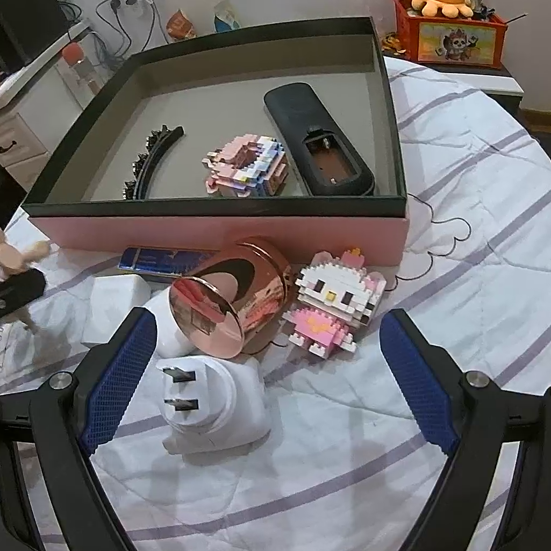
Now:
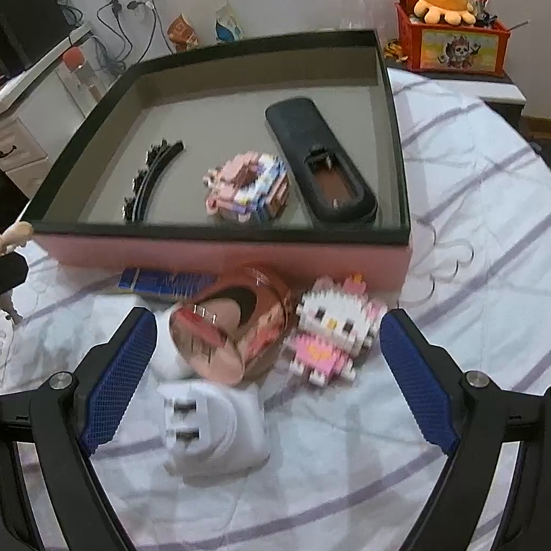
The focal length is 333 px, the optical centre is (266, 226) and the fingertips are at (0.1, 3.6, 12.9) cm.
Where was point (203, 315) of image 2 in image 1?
[203, 290]
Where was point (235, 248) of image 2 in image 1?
[234, 223]
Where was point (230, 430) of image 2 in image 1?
[230, 402]
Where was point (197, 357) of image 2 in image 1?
[197, 332]
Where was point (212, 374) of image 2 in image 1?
[211, 348]
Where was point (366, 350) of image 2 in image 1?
[365, 322]
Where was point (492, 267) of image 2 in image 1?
[489, 243]
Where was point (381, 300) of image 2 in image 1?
[379, 274]
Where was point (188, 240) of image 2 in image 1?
[188, 217]
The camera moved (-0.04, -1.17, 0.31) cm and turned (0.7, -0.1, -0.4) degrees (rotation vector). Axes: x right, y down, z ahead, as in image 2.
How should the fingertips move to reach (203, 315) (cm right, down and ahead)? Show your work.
Same point in image 1: (203, 290)
Lens distortion: too large to triangulate
Depth ≈ 14.3 cm
Right of the camera ≈ -2.8 cm
Down from the camera ≈ 4.0 cm
Offset = (right, down, depth) - fingertips = (-2.8, 4.0, 14.3) - (0.1, 3.6, 12.9) = (-2.9, 0.4, 1.4) cm
Between the fingers? maybe
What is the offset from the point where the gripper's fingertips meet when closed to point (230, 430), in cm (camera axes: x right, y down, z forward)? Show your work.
Same point in image 1: (230, 402)
Lens distortion: too large to triangulate
Depth ≈ 12.4 cm
Right of the camera ≈ -1.5 cm
Down from the camera ≈ 8.8 cm
Offset = (right, down, depth) - fingertips = (-1.5, 8.8, 12.4) - (0.1, 3.6, 12.9) = (-1.6, 5.2, -0.5) cm
Between the fingers? no
